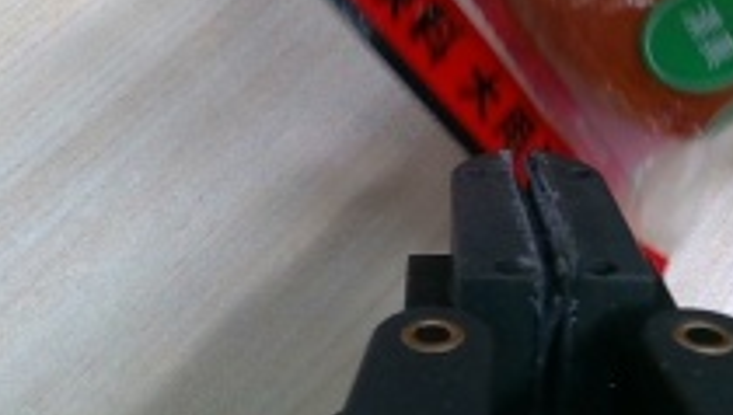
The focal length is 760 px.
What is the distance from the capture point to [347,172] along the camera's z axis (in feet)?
0.463

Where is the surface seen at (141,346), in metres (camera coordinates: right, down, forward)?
(-0.037, 0.023, 0.132)

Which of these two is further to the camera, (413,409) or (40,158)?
(40,158)

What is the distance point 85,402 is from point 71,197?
1.38 inches

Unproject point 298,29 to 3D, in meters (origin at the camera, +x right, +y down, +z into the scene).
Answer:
(-0.013, -0.035, 0.148)

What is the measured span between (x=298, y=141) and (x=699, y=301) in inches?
3.16

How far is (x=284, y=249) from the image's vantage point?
0.137 meters

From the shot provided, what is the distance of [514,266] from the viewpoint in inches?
3.08

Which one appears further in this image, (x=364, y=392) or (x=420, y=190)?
(x=420, y=190)

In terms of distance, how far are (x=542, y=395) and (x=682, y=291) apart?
0.235 ft

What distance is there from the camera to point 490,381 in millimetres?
64

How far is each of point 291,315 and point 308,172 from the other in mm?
26

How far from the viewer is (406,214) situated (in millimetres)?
139

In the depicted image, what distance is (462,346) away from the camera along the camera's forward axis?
69 mm

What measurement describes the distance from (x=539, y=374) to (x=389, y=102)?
78 mm

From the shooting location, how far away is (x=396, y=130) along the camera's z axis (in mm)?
144

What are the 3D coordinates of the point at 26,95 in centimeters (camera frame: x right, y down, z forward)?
(-6.1, -2.0, 14.3)

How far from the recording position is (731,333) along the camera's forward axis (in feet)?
0.227

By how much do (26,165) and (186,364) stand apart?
1.79 inches

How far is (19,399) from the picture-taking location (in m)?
0.130

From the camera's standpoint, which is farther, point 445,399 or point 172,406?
point 172,406
